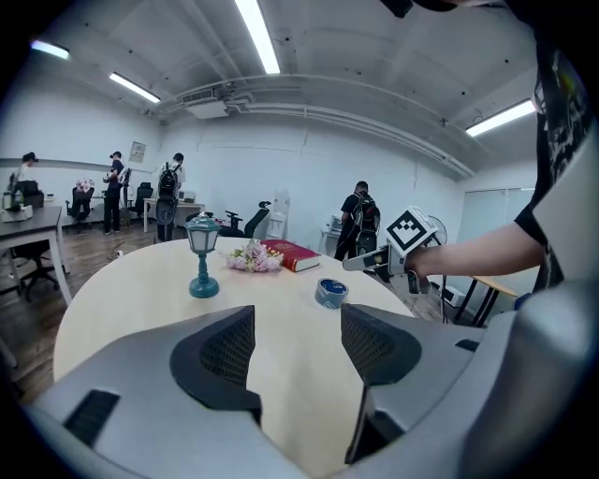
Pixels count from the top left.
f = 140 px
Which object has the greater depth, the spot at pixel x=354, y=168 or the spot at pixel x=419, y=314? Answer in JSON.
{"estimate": "spot at pixel x=354, y=168"}
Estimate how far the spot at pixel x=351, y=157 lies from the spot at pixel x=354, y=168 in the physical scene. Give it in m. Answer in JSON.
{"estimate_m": 0.25}
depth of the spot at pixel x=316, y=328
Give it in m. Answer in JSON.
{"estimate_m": 0.28}
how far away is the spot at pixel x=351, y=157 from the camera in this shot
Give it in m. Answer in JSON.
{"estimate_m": 2.59}
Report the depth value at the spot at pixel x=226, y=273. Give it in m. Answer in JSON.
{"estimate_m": 0.42}
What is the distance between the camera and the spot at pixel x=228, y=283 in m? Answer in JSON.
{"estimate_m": 0.37}
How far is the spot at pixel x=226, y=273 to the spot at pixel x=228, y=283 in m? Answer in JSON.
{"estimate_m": 0.06}
